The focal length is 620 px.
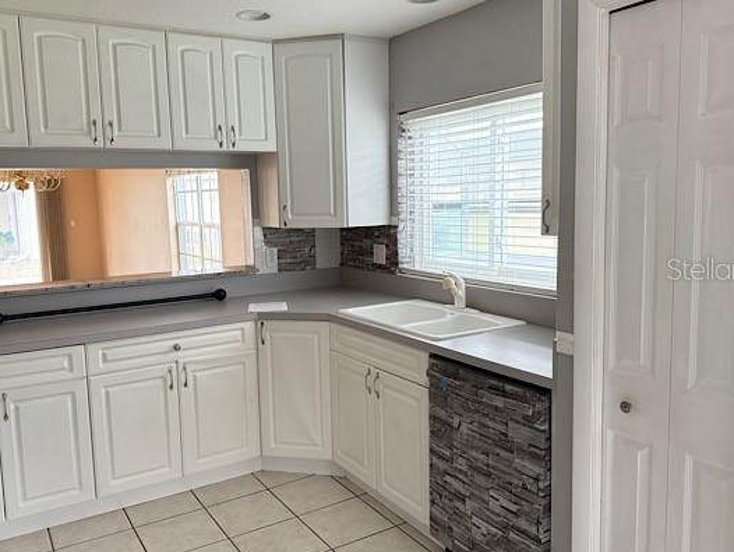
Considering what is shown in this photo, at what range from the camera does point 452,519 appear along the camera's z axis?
2.48 m

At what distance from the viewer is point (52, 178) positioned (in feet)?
10.4

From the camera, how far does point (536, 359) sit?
2.20 metres

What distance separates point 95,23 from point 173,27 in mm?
371

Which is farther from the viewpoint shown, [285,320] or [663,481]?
[285,320]

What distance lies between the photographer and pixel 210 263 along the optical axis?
3694mm

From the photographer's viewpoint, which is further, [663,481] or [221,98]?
[221,98]

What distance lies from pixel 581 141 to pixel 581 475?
0.98m

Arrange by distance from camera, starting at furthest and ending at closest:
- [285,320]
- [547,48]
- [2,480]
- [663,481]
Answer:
[285,320], [2,480], [547,48], [663,481]

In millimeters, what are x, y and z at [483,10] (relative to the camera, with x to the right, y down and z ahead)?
(539, -1228, 2874)

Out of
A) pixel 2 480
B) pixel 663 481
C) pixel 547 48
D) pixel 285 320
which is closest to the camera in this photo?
pixel 663 481

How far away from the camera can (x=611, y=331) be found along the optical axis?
69.6 inches

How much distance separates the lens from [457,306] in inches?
123

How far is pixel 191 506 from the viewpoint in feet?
10.1

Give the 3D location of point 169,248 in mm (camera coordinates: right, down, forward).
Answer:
(-1135, -160, 3537)

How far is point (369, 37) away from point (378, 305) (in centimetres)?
149

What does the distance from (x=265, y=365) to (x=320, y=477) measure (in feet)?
2.21

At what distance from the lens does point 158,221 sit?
349 cm

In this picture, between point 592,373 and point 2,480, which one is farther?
point 2,480

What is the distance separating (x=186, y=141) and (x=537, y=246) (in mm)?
1881

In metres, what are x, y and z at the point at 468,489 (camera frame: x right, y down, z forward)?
(0.38, 0.81, 2.38)

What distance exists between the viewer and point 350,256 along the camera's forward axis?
4.06 m

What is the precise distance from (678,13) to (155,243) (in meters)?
2.81
